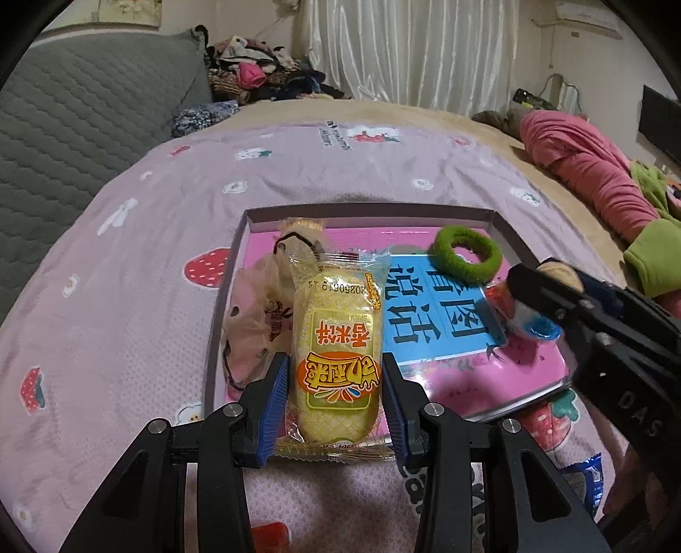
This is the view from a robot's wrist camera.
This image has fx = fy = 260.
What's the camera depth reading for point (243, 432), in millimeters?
69 millimeters

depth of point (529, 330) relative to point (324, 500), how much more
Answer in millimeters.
46 millimeters

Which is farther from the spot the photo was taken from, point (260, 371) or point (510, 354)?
point (510, 354)

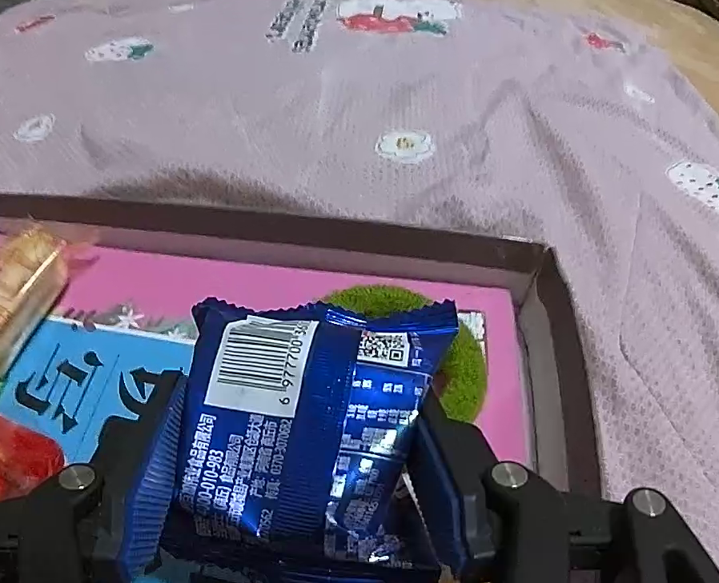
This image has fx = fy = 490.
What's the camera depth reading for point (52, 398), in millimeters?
173 millimeters

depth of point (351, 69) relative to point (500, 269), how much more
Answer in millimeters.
146 millimeters

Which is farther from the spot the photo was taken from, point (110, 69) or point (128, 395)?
point (110, 69)

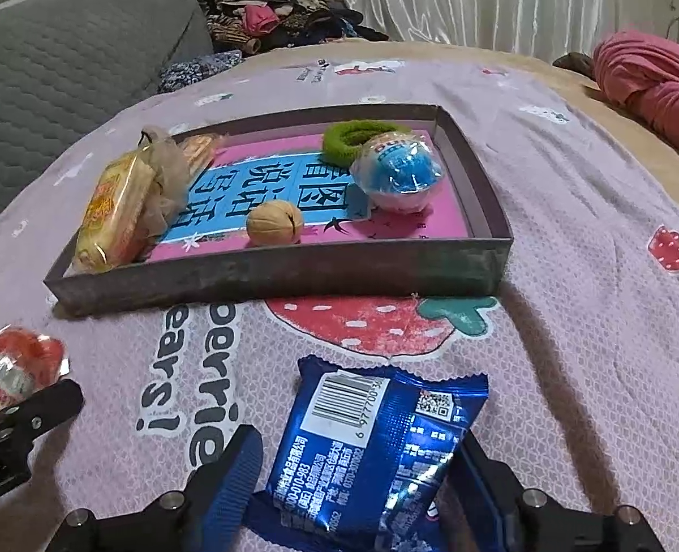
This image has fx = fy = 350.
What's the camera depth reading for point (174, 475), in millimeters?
109 millimeters

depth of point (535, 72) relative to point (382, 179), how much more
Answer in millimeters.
572 millimeters

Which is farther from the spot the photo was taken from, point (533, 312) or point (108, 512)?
point (533, 312)

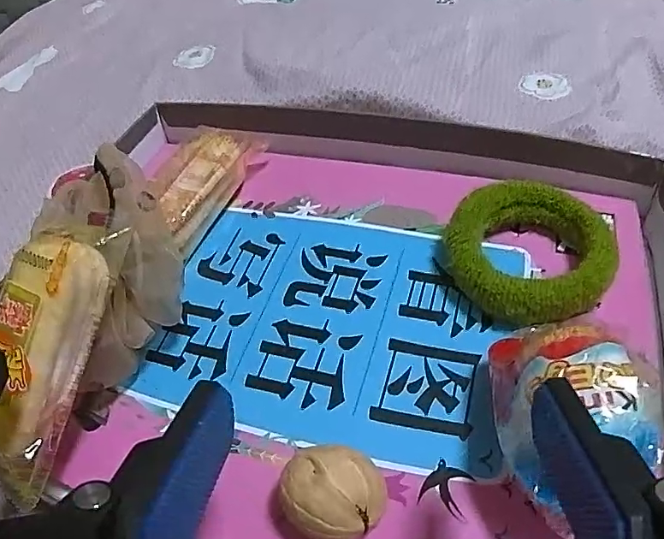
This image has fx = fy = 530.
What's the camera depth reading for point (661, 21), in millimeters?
406 millimeters

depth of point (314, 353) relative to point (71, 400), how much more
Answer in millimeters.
39 millimeters

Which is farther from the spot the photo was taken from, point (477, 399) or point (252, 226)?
point (252, 226)

